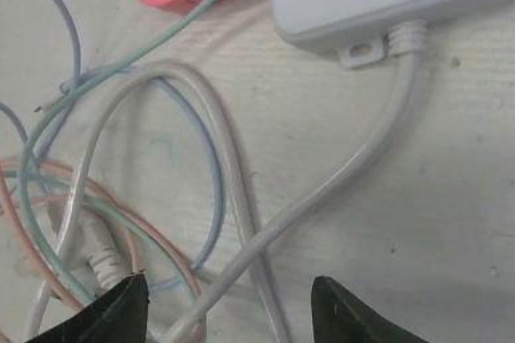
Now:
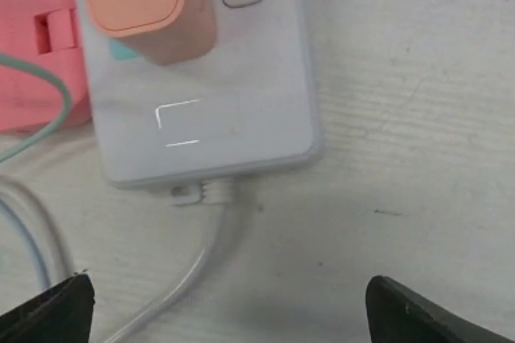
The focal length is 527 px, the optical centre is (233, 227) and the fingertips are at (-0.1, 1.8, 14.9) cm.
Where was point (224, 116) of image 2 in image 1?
out of view
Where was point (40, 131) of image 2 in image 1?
out of view
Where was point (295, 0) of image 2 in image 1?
out of view
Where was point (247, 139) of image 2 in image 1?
out of view
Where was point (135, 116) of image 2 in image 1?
out of view
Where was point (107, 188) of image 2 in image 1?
[280, 60]
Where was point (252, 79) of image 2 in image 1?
out of view
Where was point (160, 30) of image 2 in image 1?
out of view
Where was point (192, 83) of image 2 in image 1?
out of view
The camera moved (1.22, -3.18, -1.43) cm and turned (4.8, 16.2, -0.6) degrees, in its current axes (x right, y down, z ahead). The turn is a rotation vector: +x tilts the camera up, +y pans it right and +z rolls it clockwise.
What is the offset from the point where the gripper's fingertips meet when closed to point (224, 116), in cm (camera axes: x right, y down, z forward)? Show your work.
In image 1: out of view, so can't triangulate
Estimated depth ≈ 17.6 cm
Right of the camera = (x - centre x) * depth / focal length = (224 - 233) * 17.6 / 527 = -0.3 cm
Down from the camera = (y - centre y) * depth / focal length = (116 - 227) * 17.6 / 527 = -3.7 cm
Offset = (right, down, depth) - fingertips = (-0.3, -3.7, 17.6) - (-0.1, 1.8, 14.9) = (-0.2, -5.5, 2.7) cm
Between the fingers? no
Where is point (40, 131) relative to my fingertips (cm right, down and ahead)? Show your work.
In image 1: out of view, so can't triangulate
Estimated depth ≈ 20.4 cm
Right of the camera = (x - centre x) * depth / focal length = (40 - 233) * 20.4 / 527 = -7.5 cm
Down from the camera = (y - centre y) * depth / focal length = (131 - 227) * 20.4 / 527 = -3.7 cm
Offset = (right, down, depth) - fingertips = (-7.5, -3.7, 20.4) - (-0.1, 1.8, 14.9) = (-7.4, -5.5, 5.5) cm
Between the fingers? no
